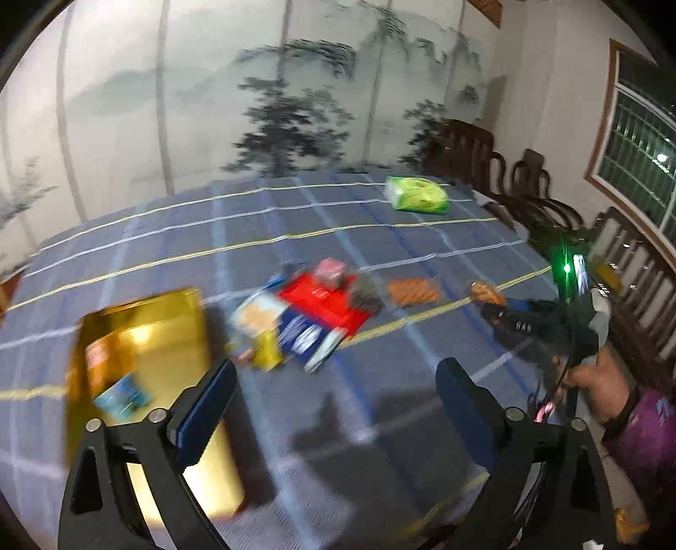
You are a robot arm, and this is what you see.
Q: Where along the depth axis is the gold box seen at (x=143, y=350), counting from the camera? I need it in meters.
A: 0.240m
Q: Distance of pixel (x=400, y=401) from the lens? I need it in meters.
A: 0.247m
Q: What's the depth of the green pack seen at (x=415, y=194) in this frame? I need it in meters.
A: 0.538m
